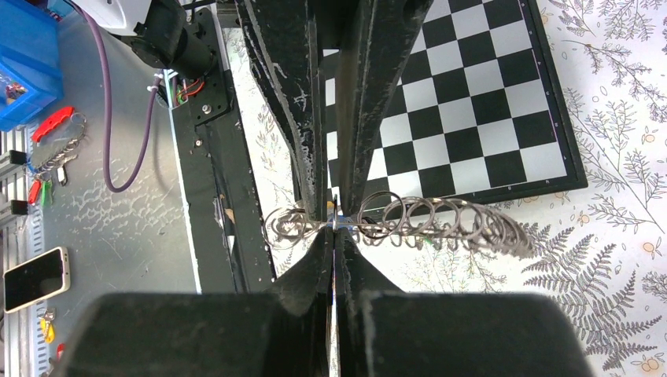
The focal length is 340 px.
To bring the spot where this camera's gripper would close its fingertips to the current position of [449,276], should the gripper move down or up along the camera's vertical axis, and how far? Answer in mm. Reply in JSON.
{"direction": "down", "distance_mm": 76}

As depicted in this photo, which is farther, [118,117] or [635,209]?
[118,117]

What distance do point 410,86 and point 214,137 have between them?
0.996 feet

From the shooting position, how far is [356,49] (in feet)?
0.36

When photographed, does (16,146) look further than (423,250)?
Yes

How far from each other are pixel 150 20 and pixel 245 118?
0.544 feet

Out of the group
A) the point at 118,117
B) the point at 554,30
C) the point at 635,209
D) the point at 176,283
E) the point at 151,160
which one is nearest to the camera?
the point at 635,209

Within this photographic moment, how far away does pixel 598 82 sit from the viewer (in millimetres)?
356

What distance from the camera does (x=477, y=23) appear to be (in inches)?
15.31

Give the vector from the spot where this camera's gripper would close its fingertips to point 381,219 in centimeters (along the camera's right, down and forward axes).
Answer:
(5.2, 1.3, 23.9)

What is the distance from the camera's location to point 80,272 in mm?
584

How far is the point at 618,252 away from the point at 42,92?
911 mm

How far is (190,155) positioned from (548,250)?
50.0 cm

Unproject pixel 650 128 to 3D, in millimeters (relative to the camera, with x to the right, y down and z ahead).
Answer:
(312, -64, 335)

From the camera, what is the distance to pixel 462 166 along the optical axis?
37.2 centimetres

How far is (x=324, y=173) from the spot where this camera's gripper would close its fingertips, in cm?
3.6

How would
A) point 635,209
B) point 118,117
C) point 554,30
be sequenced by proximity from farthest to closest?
point 118,117 > point 554,30 > point 635,209

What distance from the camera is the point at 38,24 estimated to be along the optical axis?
67.6 cm

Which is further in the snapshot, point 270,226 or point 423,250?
point 270,226

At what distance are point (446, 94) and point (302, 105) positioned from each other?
0.32 meters

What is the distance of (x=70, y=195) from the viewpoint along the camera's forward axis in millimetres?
623

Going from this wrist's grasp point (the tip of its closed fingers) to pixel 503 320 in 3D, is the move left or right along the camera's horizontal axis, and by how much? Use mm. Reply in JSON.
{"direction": "right", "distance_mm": 16}

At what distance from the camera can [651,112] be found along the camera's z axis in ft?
1.10

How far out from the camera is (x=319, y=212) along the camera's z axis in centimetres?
13.1

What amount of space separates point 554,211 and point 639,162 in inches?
3.56

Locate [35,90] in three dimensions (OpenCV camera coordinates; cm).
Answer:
(-55.3, -18.7, 61.7)

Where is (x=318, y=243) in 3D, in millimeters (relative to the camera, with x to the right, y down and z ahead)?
(-6, 18, 120)
